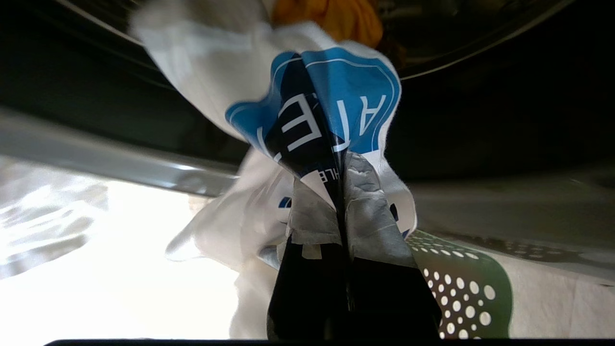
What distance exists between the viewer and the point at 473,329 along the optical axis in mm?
494

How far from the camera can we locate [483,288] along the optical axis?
0.491m

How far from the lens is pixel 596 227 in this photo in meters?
0.210

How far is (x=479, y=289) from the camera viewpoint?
19.53 inches

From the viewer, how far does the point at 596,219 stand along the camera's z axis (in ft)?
0.689

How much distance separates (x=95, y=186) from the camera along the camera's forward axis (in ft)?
2.035

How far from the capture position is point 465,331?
0.506 metres

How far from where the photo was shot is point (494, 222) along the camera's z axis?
0.277 meters
